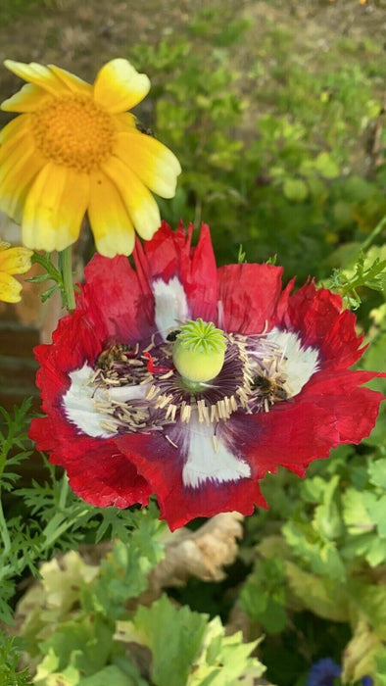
Prompt: Depth order question: does the yellow petal seen at (55, 208) come after the ring of stamens seen at (169, 393) going away from the camera? Return JSON.
Response: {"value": false}

Prompt: For this image, determine the depth of the green seed pod seen at (199, 351). Measure in meters. Roughly is fine. Return JSON.
Response: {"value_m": 0.33}

Prompt: Is the red petal seen at (173, 488) nearer than 0.6 m to the camera or not? Return JSON.
Response: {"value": true}

